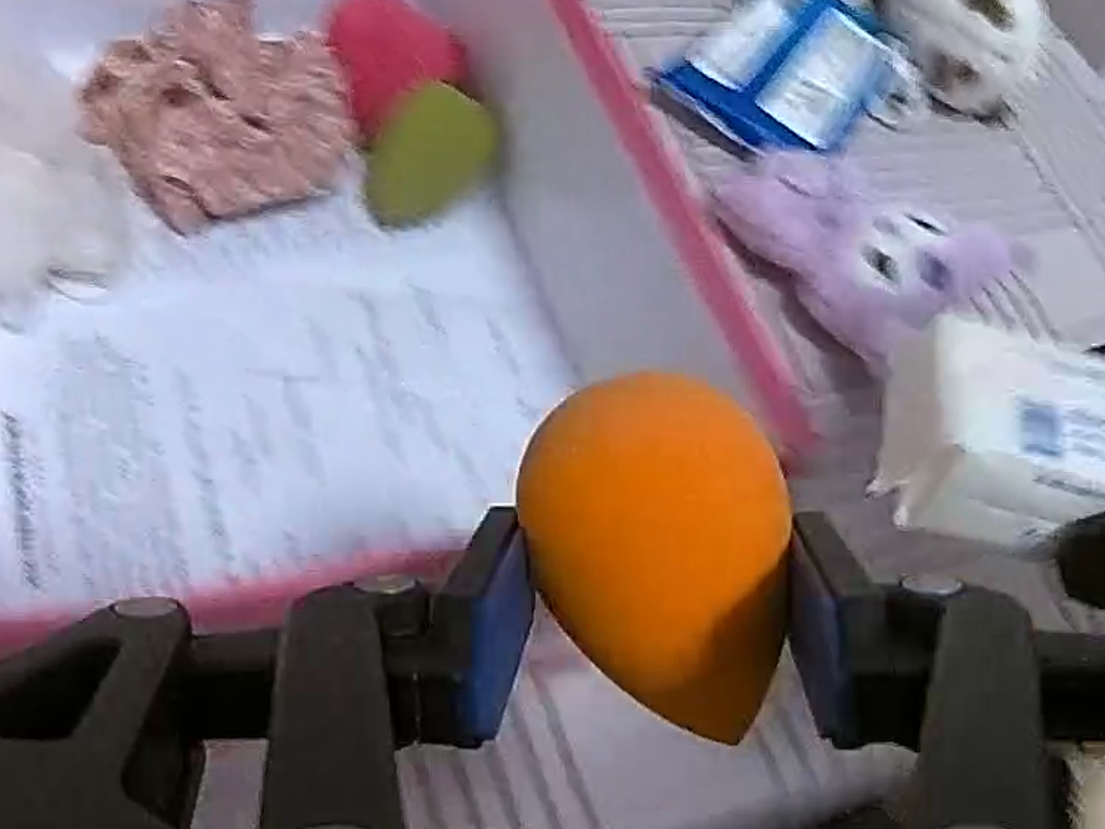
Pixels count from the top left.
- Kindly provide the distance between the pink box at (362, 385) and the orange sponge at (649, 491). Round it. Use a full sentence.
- The Euclidean distance from the pink box at (362, 385) to the orange sponge at (649, 491) measures 22 cm.
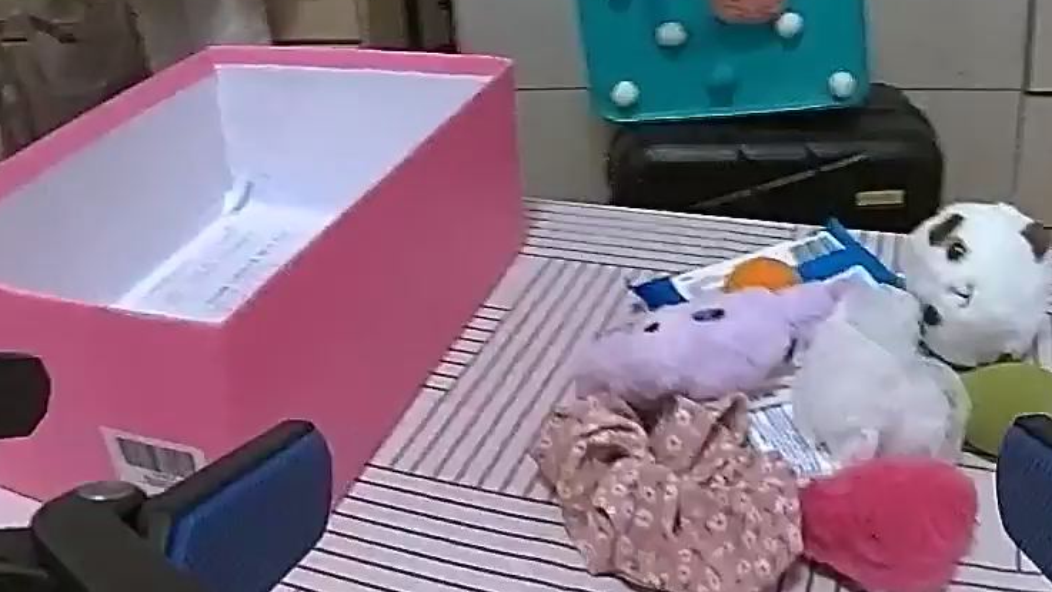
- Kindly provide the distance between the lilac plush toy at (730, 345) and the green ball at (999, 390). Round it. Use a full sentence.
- The Euclidean distance from the lilac plush toy at (730, 345) to the green ball at (999, 390) measures 11 cm.
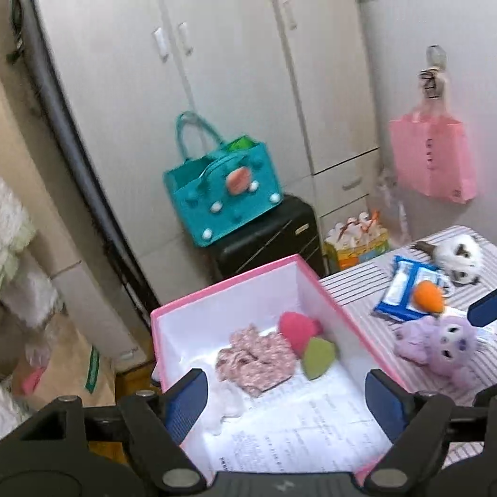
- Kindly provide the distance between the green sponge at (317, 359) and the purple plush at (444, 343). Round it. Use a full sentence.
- The Euclidean distance from the green sponge at (317, 359) to the purple plush at (444, 343) measures 15 cm.
